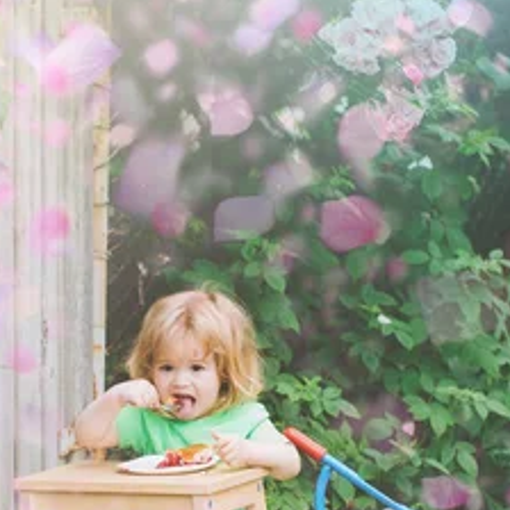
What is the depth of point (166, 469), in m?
3.37
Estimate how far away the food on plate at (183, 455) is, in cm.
343.5
